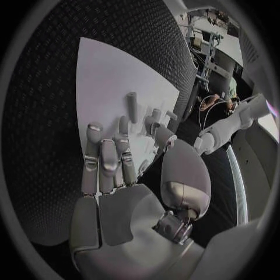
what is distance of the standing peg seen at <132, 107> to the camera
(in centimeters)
The camera is 13.6cm from the standing peg seen at <132, 107>.
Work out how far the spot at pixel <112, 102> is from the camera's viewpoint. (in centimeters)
Approximately 11.5cm.
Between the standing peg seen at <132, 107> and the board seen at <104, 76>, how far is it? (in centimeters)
About 6.4cm.
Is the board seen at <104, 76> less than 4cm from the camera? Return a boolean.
false
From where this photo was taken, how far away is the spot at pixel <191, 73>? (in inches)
Looks like 13.8in.
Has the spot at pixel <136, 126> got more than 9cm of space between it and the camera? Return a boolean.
true
